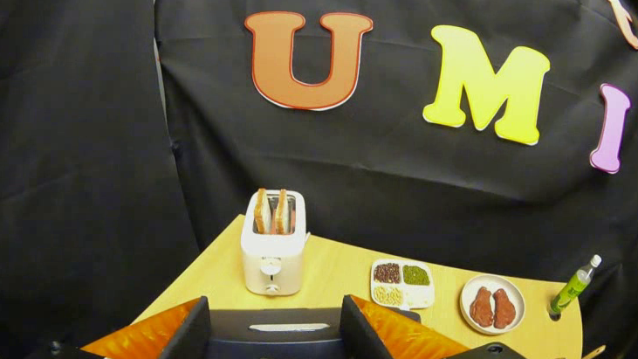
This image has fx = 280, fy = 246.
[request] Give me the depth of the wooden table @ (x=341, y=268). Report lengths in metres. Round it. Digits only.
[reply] 0.62
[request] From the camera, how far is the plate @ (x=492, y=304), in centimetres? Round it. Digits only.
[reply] 47
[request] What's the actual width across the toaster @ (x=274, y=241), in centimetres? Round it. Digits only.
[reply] 12
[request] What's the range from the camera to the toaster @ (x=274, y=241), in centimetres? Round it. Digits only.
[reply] 48
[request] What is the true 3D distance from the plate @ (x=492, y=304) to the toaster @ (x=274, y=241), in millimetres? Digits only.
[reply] 539
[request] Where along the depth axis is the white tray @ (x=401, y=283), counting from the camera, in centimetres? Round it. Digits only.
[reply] 56
